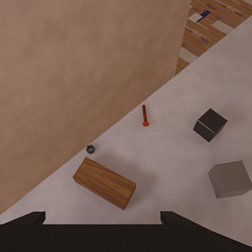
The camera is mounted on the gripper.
Prompt: Left or right: which way must the jaws travel to line up with the bolt?
Response: right

Prompt: Left or right: which way must the jaws travel to line up with the nut?
Response: left

Prompt: What's the along-axis gap between the gripper tips and the nut? A rough figure will do. Say it as you would aloud.
Response: two hundred fifty-five millimetres

